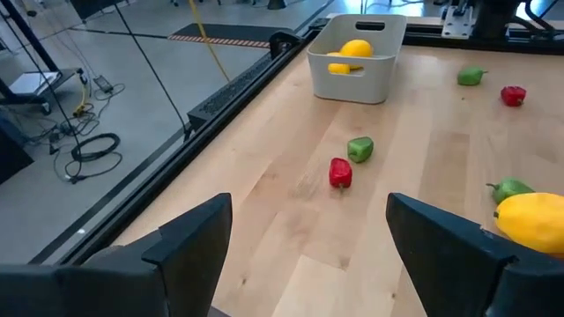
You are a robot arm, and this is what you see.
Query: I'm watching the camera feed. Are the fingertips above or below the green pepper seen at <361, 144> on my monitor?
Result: below
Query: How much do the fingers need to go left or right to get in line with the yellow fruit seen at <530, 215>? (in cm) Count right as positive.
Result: 20.8
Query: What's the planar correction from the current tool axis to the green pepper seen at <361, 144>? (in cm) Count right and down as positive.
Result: [8.9, 5.0]
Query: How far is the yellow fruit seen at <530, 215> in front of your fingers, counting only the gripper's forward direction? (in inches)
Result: 4.9
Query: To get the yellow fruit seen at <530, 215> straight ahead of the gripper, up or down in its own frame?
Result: down
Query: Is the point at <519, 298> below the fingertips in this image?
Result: yes
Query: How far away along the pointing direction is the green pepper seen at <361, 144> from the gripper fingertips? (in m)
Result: 0.258
